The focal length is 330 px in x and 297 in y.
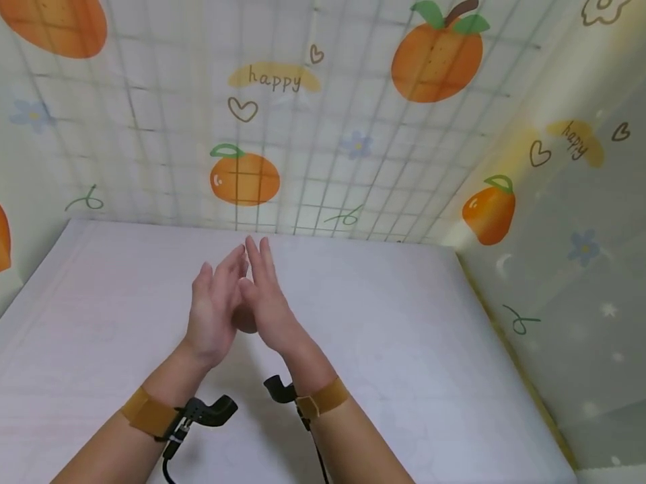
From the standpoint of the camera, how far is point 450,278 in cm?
91.1

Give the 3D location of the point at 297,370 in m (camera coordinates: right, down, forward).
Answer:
(-0.034, 0.188, 0.439)

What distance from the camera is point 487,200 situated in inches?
32.52

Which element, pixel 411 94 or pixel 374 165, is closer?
pixel 411 94

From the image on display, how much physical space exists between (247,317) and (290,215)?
0.450m

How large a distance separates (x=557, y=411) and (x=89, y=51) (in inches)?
42.37

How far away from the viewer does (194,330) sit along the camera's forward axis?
0.384 m

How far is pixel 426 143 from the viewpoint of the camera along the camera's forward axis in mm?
709

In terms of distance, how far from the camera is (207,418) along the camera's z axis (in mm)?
389

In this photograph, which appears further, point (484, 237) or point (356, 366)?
point (484, 237)

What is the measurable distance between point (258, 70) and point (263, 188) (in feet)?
0.930

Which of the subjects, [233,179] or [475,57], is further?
[233,179]

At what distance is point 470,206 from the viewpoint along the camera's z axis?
2.801 ft

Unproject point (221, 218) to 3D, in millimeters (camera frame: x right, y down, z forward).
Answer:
(-264, -68, 851)

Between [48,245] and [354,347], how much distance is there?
73.6 centimetres

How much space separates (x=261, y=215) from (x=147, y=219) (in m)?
0.293

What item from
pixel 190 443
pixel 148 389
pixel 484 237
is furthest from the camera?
pixel 484 237

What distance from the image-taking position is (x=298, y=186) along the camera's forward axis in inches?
30.90

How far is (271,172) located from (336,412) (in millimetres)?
546

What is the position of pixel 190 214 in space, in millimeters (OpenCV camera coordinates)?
(-337, -78, 826)

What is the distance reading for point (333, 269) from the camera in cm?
90.7

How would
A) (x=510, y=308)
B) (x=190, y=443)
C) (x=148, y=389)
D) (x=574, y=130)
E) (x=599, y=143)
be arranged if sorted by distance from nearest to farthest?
(x=148, y=389) < (x=190, y=443) < (x=599, y=143) < (x=574, y=130) < (x=510, y=308)

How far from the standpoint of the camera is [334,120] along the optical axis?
654 millimetres
